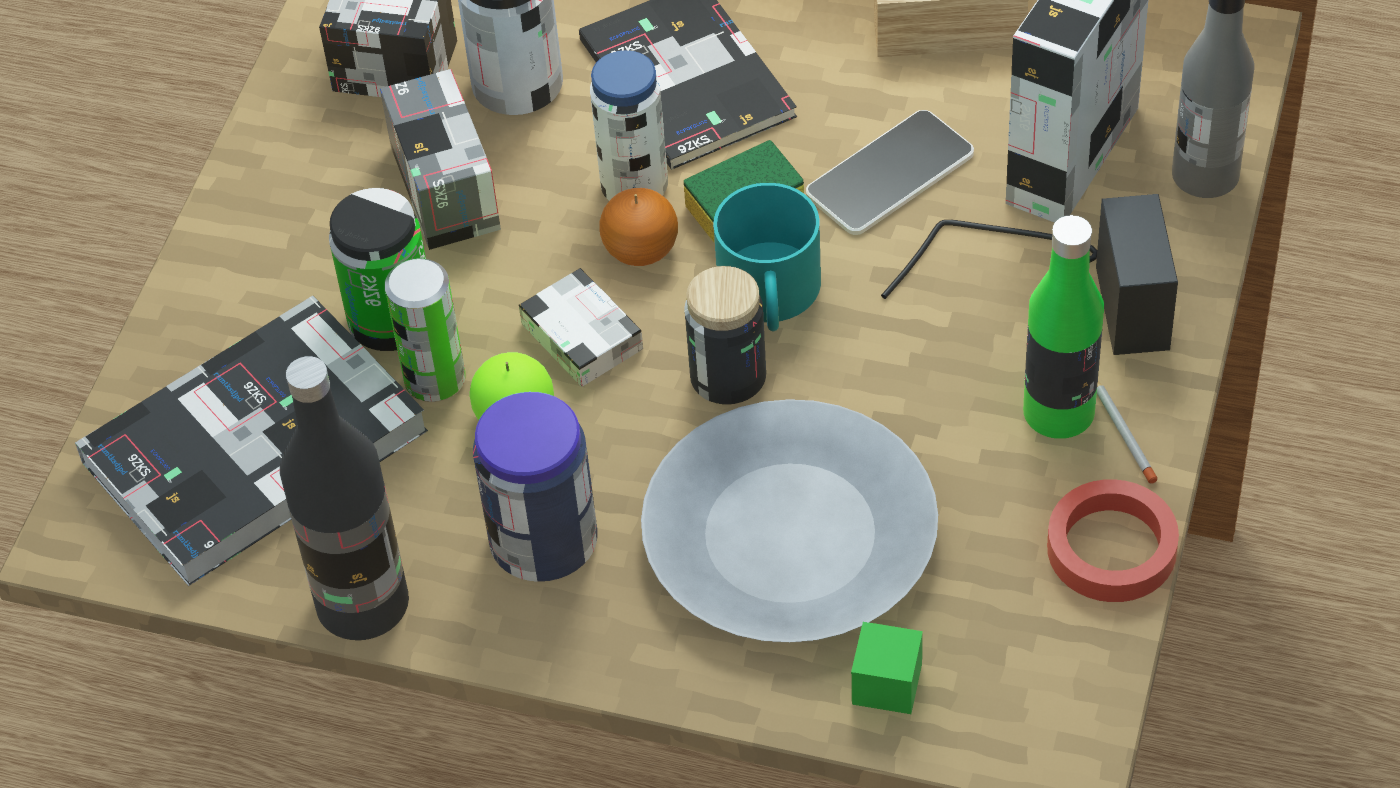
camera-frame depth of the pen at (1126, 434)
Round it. 253cm
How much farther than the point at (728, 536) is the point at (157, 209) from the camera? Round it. 146cm
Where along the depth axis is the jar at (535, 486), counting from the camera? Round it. 238cm
